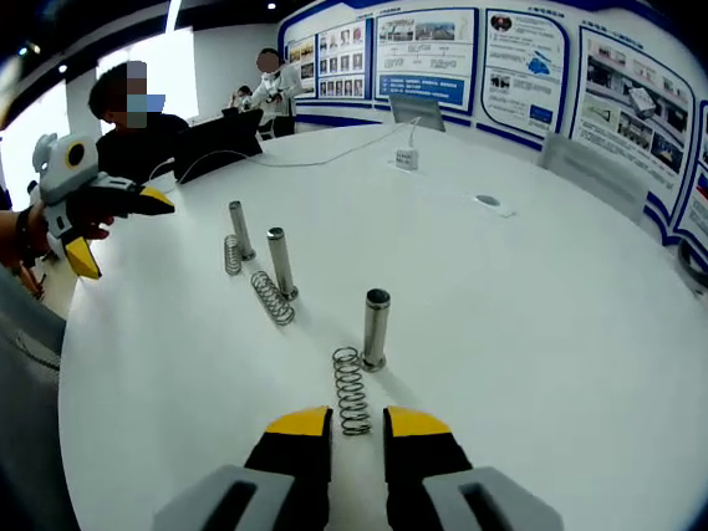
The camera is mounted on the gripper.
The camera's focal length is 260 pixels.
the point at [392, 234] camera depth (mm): 274
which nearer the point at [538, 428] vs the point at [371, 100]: point at [538, 428]
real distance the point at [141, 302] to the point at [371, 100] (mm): 3072
